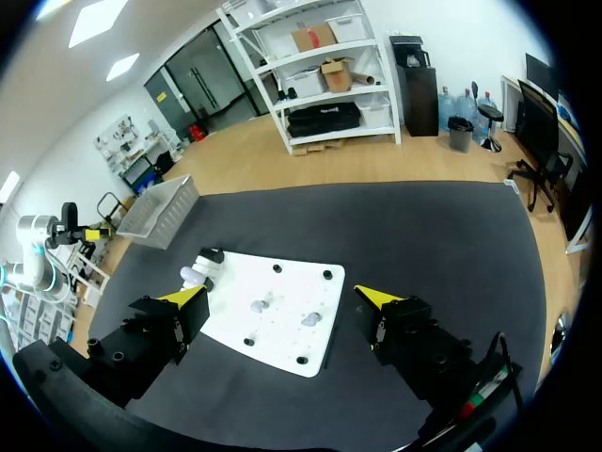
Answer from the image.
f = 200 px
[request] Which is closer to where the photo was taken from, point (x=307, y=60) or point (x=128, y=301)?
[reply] point (x=128, y=301)
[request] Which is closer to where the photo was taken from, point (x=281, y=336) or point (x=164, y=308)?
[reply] point (x=164, y=308)
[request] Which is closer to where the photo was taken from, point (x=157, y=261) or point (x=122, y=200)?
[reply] point (x=157, y=261)
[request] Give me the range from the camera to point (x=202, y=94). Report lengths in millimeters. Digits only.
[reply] 3338
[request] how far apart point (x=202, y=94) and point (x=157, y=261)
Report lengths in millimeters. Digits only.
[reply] 4253
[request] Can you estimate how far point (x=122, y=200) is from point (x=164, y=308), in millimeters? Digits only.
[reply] 4363
